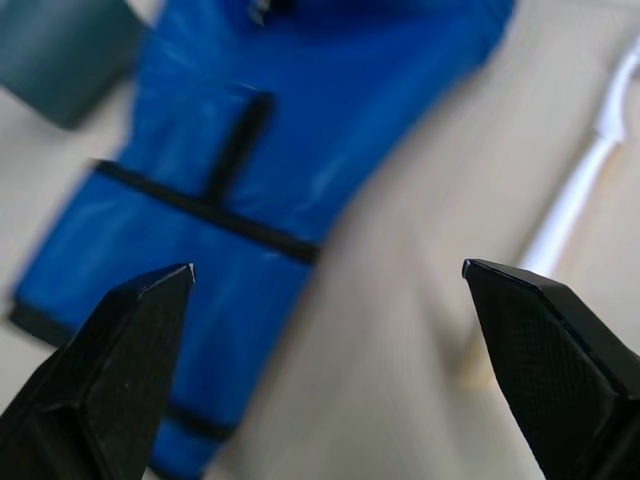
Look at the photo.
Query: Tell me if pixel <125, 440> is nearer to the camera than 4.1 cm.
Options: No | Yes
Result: No
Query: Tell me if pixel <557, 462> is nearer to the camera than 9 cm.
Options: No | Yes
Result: Yes
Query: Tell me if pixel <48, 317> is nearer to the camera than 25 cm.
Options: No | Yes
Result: Yes
